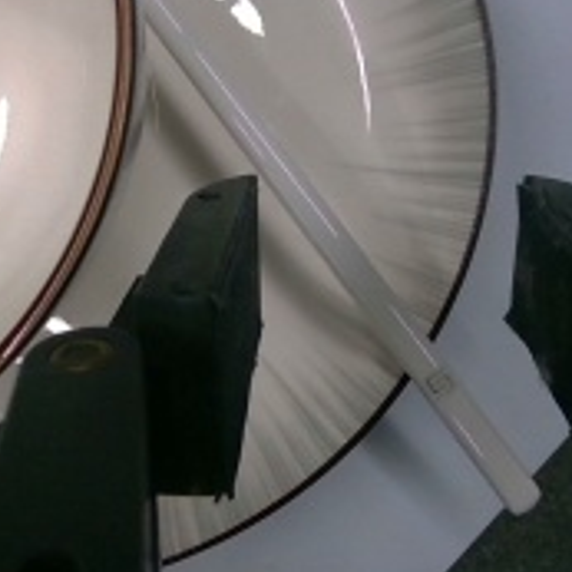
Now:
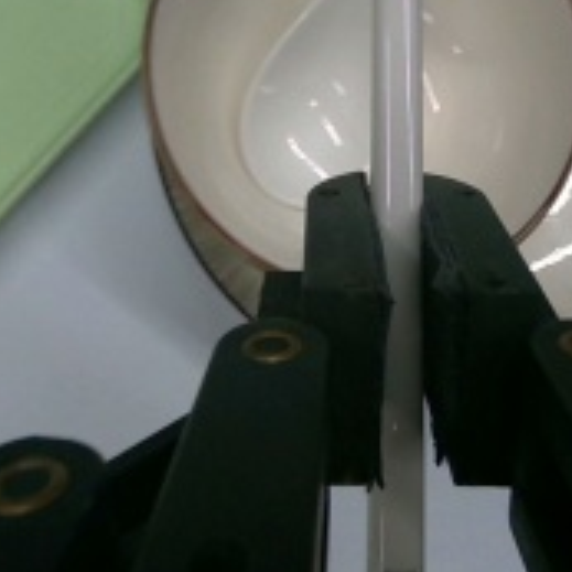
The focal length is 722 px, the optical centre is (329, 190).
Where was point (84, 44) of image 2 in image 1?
out of view
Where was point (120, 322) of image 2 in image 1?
out of view
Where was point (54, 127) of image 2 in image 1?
out of view
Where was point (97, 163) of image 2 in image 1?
out of view
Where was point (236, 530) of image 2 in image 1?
on the gripper
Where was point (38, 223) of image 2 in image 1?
out of view
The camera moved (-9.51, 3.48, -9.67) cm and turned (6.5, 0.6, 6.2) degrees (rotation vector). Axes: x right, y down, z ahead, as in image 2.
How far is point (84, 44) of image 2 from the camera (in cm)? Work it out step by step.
Same point in image 1: out of view, so can't triangulate
Depth by eye: about 23.6 cm
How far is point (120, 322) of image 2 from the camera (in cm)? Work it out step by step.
Same point in image 1: out of view, so can't triangulate
Depth by eye: about 22.7 cm
